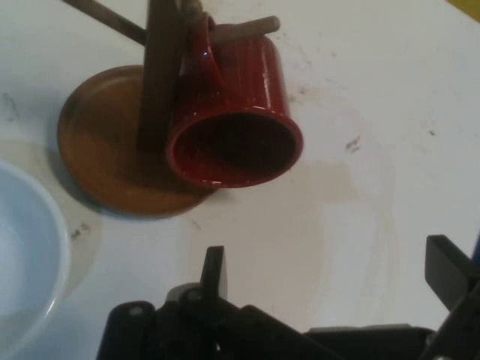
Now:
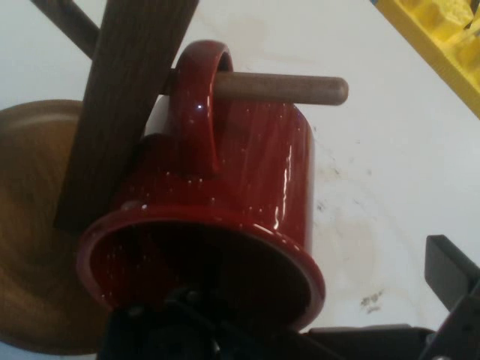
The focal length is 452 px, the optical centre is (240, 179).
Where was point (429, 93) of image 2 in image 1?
out of view
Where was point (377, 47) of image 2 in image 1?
out of view
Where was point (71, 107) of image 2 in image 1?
[118, 72]
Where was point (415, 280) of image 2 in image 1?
[382, 122]
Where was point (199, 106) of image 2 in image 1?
[205, 53]
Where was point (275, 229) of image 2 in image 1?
[266, 106]
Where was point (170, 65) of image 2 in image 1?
[186, 38]
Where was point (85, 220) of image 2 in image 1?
[155, 138]
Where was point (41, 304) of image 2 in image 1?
[147, 192]
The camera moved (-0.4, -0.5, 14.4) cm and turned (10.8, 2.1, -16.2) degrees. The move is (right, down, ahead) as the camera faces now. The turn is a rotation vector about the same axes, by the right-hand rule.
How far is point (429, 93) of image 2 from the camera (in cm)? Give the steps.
Same point in image 1: out of view, so can't triangulate
Depth ≈ 52.3 cm
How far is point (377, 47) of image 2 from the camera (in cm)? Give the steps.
Same point in image 1: out of view, so can't triangulate
Depth ≈ 52.4 cm
